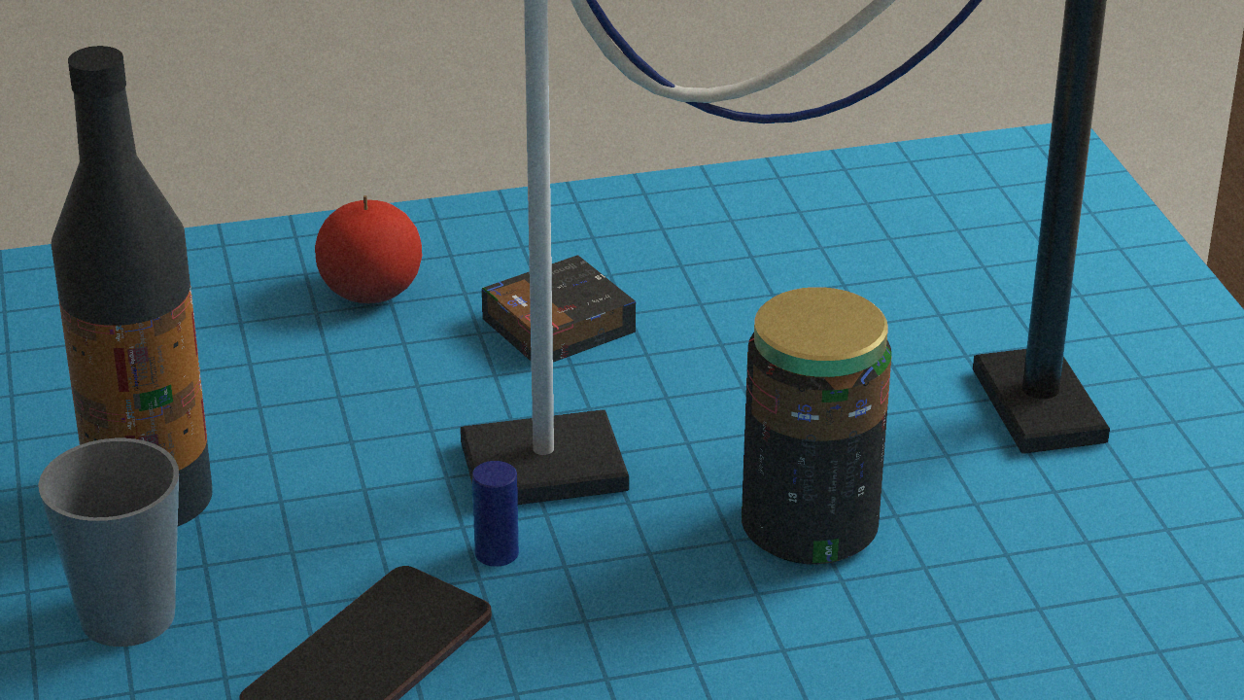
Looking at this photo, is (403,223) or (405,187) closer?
(403,223)

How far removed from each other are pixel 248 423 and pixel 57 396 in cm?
13.2

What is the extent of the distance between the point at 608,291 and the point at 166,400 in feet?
1.146

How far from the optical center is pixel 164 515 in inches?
54.73

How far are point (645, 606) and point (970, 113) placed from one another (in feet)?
8.503

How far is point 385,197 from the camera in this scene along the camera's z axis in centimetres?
371.9

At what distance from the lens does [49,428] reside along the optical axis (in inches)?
63.33

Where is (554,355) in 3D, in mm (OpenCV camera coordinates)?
(-45, 4, 1670)

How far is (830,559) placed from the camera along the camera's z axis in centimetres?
148.7

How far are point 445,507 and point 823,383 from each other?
0.869 ft

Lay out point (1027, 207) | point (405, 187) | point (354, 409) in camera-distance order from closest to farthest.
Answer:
point (354, 409) < point (1027, 207) < point (405, 187)

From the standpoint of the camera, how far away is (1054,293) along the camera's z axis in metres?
1.569

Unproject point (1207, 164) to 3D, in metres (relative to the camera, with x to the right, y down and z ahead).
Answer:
(0.889, -0.281, 3.810)

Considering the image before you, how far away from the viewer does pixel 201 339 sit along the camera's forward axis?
1.695 metres

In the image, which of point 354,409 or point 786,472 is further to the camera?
point 354,409

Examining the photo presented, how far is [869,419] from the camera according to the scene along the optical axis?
144.2 cm

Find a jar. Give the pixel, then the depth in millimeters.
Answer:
(815, 425), 1432 millimeters

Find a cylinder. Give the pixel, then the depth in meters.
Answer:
[496, 513], 1.470 meters

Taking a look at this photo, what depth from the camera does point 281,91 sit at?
3.996m
